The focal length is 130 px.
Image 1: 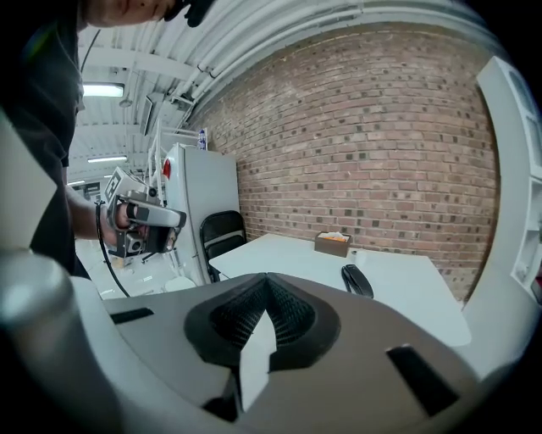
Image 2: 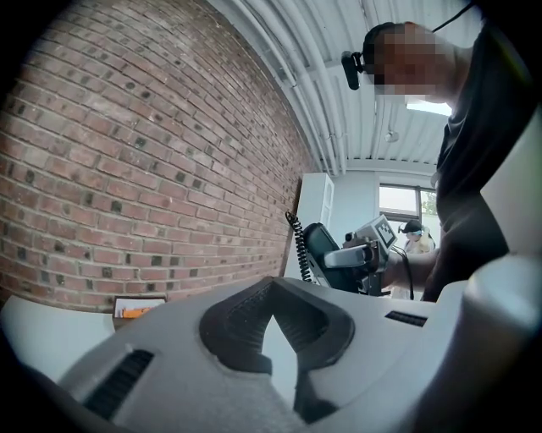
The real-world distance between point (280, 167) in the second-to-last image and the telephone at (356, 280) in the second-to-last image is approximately 0.901 metres.
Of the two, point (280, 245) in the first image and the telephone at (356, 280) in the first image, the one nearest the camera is the telephone at (356, 280) in the first image.
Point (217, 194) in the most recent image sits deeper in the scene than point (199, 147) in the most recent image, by 0.115 metres.
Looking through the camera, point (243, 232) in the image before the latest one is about 1.229 metres away.
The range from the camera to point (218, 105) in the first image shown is 1.313 metres.
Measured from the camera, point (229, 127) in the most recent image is 0.612 metres away.
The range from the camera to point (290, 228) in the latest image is 1.402 metres.
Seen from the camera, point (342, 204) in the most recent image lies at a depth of 2.197 metres.
